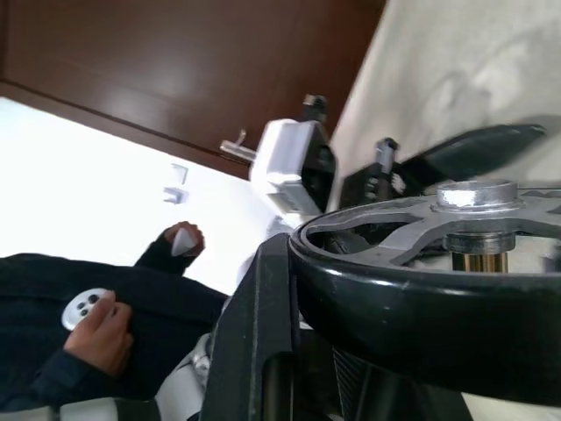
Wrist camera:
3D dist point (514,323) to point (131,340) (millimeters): 606
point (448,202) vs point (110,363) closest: point (448,202)
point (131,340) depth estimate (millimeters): 557
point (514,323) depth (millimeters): 52
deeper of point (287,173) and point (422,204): point (287,173)
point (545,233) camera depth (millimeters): 71
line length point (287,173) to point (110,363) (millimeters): 496
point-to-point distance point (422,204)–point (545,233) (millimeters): 29
